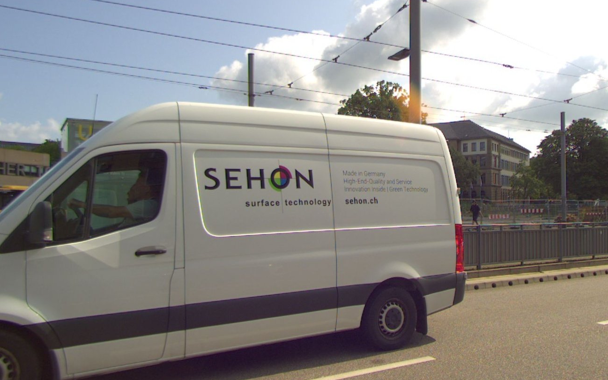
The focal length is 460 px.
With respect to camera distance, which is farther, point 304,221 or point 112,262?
point 304,221

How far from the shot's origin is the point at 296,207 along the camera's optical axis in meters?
4.93

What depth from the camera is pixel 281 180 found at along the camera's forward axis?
15.2ft

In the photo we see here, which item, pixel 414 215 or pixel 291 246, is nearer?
pixel 291 246

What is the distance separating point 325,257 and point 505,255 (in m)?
2.69

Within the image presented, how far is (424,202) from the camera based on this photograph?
5.40 metres

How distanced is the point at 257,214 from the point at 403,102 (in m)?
73.4

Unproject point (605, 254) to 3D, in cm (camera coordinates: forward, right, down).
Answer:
(1206, 836, 171)

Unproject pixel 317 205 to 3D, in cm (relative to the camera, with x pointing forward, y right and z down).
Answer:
(498, 15, 16)

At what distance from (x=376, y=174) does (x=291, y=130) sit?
108 cm

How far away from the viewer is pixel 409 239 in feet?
17.2

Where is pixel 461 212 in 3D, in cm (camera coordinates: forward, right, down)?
(565, 198, 27)

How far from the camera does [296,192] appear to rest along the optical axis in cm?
507

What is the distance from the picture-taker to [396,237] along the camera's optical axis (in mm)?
5134

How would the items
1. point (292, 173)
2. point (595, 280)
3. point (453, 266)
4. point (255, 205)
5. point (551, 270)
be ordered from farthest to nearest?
1. point (551, 270)
2. point (595, 280)
3. point (453, 266)
4. point (292, 173)
5. point (255, 205)

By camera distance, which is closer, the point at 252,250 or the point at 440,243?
the point at 252,250

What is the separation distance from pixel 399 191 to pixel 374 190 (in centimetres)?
37

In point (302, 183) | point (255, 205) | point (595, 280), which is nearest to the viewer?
point (255, 205)

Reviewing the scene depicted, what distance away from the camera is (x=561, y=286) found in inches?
351

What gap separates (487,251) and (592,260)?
26.0ft

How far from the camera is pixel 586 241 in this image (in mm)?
11636

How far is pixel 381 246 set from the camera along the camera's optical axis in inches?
199

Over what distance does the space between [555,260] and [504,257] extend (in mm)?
6222
